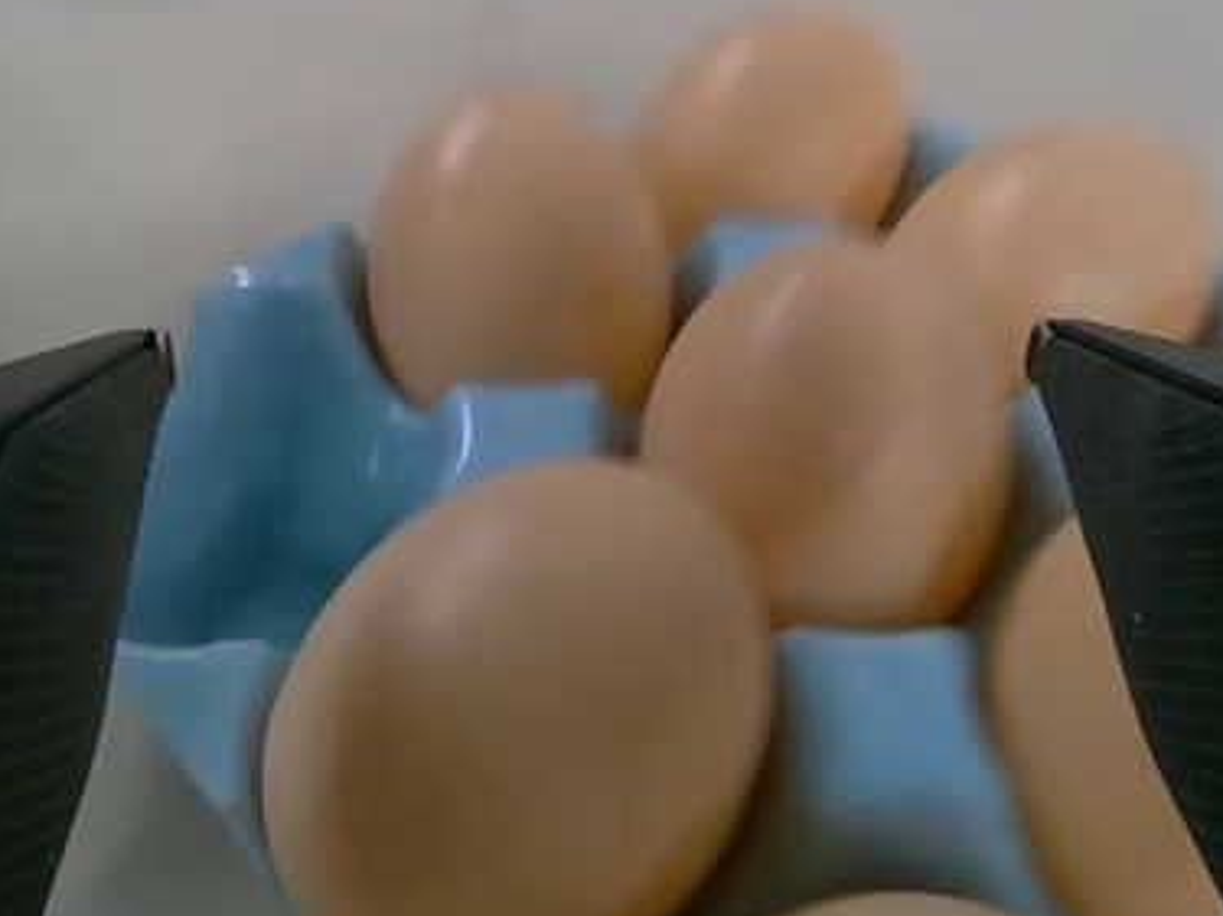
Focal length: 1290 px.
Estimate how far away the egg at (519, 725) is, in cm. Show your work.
True size ≈ 4.3 cm
Endpoints: (367, 558), (683, 905)
Apparent size = √((683 - 367)² + (905 - 558)²) = 469 px
Distance = focal length · true size / apparent size = 1290 · 4.3 / 469 = 11.8 cm
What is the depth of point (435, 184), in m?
0.172
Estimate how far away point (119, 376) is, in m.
0.090
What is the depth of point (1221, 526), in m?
0.077
